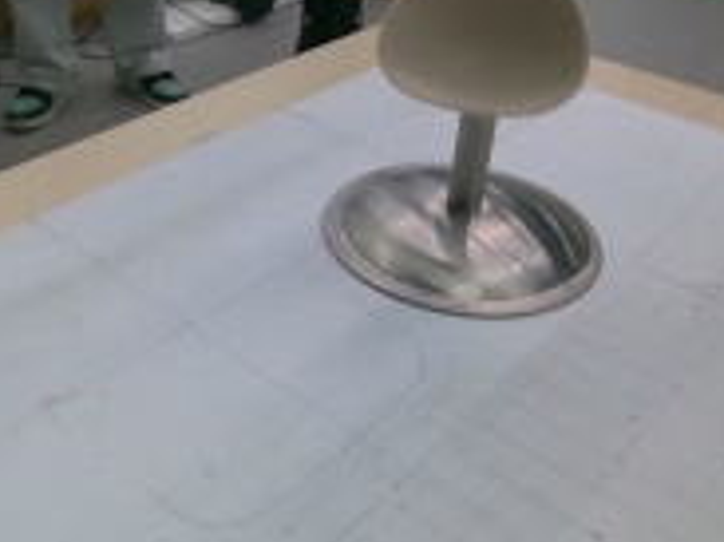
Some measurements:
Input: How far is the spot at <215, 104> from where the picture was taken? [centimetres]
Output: About 63.2 cm.
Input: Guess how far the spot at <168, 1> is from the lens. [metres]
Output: About 2.504 m.
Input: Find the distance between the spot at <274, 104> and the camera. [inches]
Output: About 25.1 in.
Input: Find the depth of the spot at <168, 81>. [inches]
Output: About 80.1 in.
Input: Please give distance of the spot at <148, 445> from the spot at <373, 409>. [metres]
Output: About 0.094 m.
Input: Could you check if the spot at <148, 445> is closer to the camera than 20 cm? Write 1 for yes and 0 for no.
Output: 0
